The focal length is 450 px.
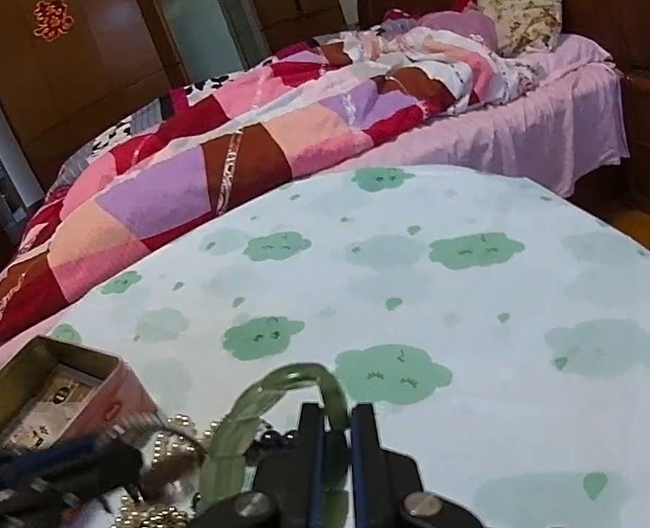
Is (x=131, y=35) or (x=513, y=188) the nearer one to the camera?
(x=513, y=188)

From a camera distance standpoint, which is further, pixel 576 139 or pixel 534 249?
pixel 576 139

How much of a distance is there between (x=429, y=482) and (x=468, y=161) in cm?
91.8

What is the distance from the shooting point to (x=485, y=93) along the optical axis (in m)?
1.052

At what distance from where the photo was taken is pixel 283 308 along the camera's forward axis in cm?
33.8

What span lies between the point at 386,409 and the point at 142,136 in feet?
3.780

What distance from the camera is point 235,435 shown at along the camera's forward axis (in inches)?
5.02

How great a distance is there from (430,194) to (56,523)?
0.374 m

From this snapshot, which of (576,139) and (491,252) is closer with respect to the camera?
(491,252)

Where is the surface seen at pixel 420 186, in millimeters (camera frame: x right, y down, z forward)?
(90, -74, 416)

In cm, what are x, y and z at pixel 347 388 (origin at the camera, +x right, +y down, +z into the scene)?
(1.3, 7.2, 25.4)

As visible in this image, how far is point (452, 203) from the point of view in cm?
37.6

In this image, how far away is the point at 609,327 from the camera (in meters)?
0.214

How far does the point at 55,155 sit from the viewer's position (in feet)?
9.346

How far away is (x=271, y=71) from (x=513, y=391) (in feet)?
4.221

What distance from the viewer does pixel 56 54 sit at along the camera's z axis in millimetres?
2547

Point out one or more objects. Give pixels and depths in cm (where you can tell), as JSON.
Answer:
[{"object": "table", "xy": [492, 316], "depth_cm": 25.8}, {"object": "tin", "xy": [103, 365]}, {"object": "bangle", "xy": [228, 455]}, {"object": "patchwork quilt", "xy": [236, 156], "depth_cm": 95.0}]

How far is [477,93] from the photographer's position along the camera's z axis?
3.458ft
